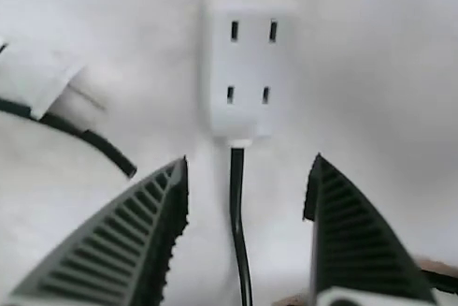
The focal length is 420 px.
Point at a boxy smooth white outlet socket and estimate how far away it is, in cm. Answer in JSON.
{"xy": [246, 68], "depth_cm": 16.0}
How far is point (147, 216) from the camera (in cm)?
10.0
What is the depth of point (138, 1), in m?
0.146
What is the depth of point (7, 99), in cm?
16.1
